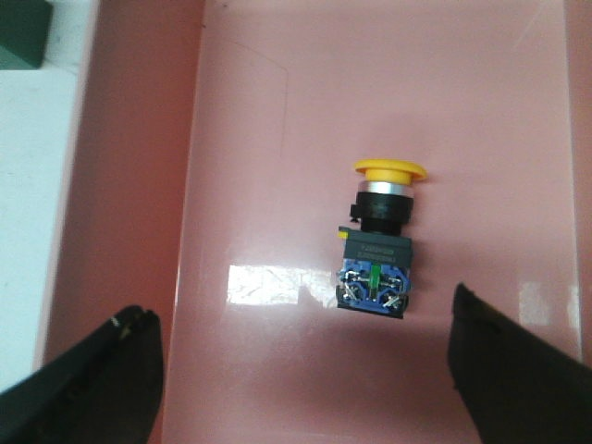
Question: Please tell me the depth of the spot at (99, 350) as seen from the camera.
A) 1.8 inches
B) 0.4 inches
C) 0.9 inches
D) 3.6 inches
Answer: D)

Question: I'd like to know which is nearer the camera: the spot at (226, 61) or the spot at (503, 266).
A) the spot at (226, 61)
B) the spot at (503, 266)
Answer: B)

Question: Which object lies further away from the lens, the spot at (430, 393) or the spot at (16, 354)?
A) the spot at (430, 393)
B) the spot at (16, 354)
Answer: B)

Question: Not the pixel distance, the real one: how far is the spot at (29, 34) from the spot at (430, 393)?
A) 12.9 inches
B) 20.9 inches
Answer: A)

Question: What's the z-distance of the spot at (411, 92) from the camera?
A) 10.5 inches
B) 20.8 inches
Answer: A)

